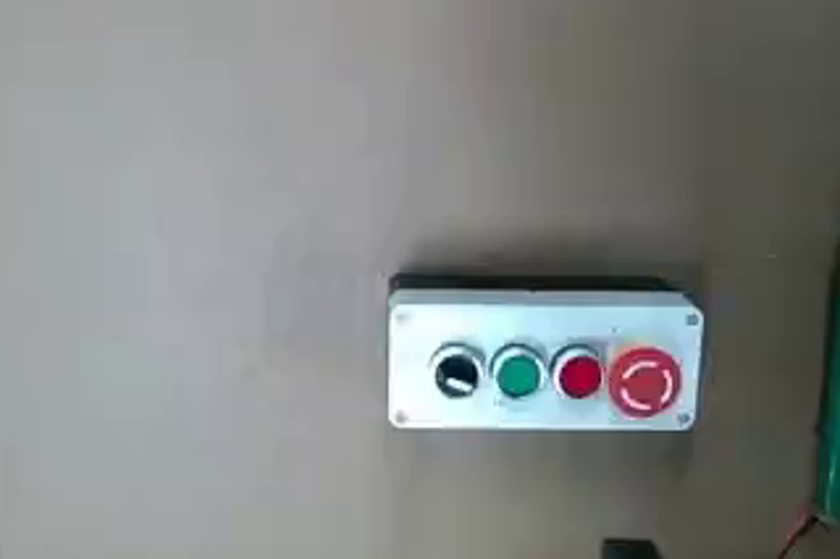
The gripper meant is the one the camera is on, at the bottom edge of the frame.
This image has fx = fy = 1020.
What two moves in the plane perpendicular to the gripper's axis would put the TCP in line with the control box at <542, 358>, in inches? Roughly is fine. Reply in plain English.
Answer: To line the gripper up with the control box at <542, 358> in its own frame, it should move 4 inches right and 3 inches down.
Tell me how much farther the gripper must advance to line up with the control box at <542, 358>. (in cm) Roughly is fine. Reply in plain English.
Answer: Along the tool axis, the control box at <542, 358> sits beyond the tool tip by 39 centimeters.
